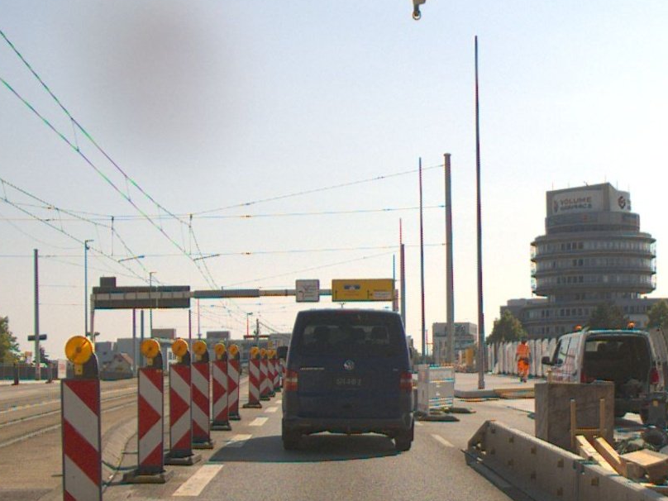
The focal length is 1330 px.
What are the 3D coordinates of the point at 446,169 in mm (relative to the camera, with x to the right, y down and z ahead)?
(4996, -3395, 59340)

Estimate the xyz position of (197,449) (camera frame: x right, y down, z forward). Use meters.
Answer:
(-1.72, 2.39, 16.81)

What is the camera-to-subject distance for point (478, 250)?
47.9m

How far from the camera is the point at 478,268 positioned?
47.8m

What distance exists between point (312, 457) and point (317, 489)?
3972mm

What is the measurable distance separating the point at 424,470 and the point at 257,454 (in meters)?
3.26

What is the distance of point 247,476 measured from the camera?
1516 centimetres

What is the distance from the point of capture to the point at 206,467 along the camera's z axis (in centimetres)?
1623

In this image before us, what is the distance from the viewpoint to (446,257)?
59.0 metres

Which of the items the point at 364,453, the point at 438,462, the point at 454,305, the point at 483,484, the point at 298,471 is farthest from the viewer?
the point at 454,305

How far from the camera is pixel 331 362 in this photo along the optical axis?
1795cm

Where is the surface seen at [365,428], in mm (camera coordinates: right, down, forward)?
(416, 2284, 17819)

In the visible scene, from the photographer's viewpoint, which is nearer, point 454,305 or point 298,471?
point 298,471

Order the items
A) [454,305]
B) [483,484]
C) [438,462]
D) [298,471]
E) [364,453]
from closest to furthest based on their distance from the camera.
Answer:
[483,484], [298,471], [438,462], [364,453], [454,305]

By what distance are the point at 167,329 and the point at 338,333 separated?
3.78 m

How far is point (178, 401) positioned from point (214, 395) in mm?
6885

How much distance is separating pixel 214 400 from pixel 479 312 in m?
25.1

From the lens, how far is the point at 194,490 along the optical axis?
1361cm

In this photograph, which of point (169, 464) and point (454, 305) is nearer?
point (169, 464)

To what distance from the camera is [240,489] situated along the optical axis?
13730 millimetres

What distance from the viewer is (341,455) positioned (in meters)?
18.1

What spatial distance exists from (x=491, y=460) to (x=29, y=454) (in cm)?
583
